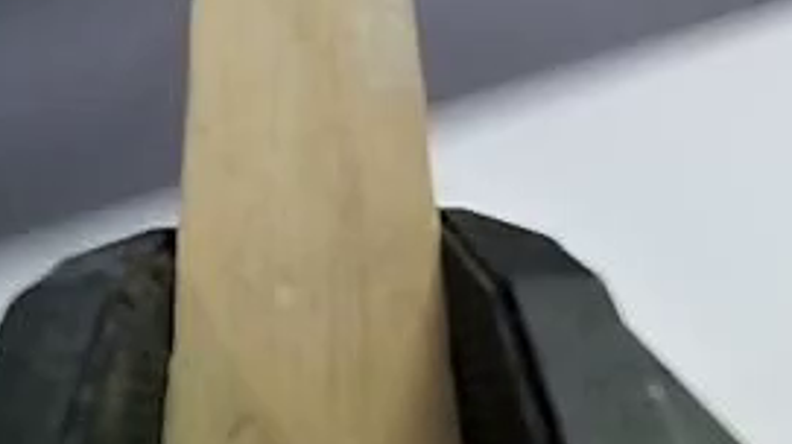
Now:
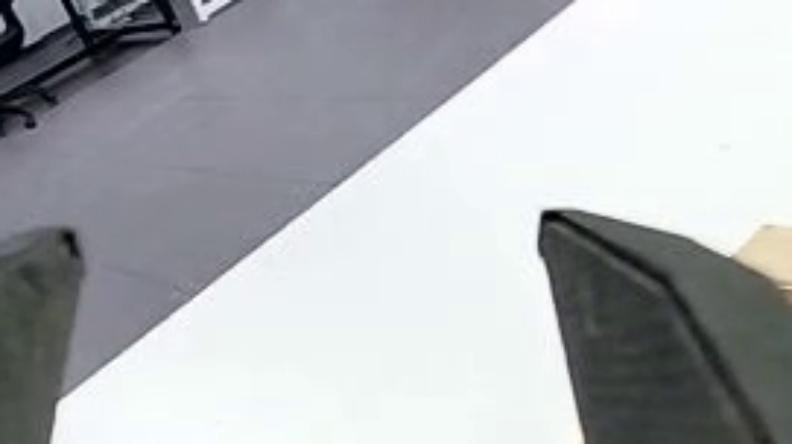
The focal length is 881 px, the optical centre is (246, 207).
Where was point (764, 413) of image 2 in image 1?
on the gripper
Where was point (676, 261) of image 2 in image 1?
on the gripper
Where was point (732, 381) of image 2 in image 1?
on the gripper
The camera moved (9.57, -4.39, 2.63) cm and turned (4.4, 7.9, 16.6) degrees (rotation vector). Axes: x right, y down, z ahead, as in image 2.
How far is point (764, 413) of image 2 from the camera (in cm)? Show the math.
Same point in image 1: it moves with the camera, so can't triangulate
Depth ~ 6.0 cm
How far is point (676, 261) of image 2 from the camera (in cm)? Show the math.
Same point in image 1: it moves with the camera, so can't triangulate
Depth ~ 7.4 cm
